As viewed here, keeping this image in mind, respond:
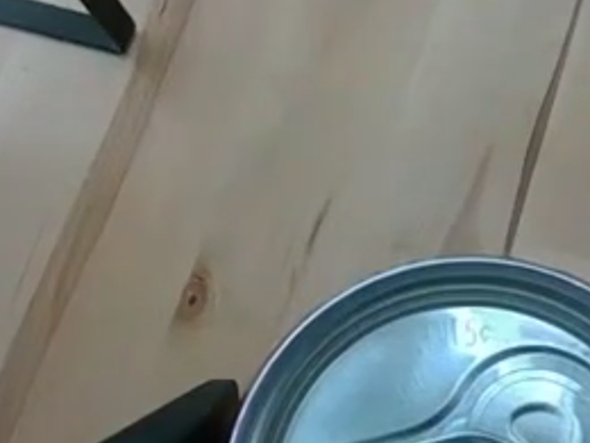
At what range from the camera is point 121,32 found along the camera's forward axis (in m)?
0.249

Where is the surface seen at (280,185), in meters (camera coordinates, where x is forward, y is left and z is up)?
(0.226, 0.004, 0.011)

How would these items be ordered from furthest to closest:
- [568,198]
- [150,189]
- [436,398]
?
1. [150,189]
2. [568,198]
3. [436,398]

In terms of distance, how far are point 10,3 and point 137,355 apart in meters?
0.132

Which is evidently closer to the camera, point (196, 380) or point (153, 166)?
point (196, 380)

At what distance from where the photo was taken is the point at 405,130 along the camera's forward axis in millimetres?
224

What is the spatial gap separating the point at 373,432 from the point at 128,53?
0.198 metres

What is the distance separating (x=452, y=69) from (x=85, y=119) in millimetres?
117

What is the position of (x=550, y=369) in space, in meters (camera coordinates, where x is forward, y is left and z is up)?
(0.080, -0.029, -0.017)

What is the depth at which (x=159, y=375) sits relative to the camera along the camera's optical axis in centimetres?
21.3

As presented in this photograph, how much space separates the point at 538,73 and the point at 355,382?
16.6 centimetres

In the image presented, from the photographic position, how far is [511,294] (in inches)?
3.29

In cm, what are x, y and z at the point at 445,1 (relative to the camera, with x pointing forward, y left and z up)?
(23.6, -4.9, 7.0)

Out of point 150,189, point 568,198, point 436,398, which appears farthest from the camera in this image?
point 150,189

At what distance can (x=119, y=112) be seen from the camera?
0.245m

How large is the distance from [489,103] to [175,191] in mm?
99

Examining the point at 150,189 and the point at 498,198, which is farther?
the point at 150,189

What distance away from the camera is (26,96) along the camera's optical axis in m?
0.255

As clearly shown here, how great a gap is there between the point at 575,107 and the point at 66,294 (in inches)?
6.35

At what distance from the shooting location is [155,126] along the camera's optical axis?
0.791 ft

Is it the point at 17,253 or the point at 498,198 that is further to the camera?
the point at 17,253

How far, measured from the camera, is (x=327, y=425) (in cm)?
8.3

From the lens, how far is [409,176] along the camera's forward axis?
218 millimetres
